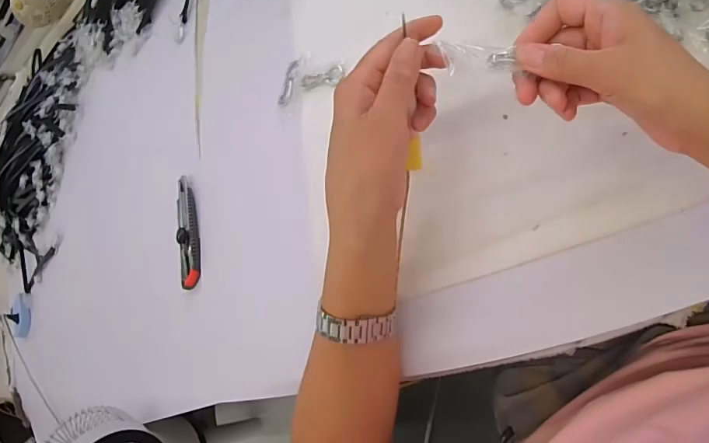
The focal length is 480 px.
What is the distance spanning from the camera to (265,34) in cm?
61.1

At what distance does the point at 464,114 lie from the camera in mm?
410

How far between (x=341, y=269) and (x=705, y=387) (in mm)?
291

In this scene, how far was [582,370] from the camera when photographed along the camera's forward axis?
444mm

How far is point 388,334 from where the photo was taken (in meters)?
0.37

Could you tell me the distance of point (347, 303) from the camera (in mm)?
352

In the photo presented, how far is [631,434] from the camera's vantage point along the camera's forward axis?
278mm

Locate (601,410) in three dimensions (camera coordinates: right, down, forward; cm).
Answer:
(19.3, 16.2, 33.3)

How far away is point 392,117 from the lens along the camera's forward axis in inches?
12.93

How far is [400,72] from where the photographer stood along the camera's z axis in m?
0.33

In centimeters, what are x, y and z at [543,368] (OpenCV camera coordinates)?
(20.0, 16.7, 47.9)

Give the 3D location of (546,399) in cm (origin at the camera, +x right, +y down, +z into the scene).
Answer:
(19.4, 19.3, 45.3)

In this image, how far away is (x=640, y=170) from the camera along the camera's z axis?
31.5 cm
